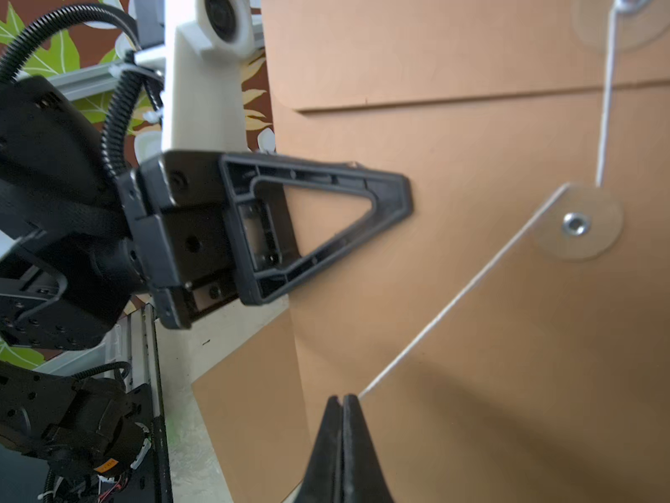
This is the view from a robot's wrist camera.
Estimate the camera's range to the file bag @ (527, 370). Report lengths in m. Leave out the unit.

0.110

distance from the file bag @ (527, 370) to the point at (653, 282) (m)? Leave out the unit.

0.048

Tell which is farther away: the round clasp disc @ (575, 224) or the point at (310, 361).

point at (310, 361)

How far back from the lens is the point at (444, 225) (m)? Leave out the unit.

0.108

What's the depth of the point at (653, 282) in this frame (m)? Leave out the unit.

0.084

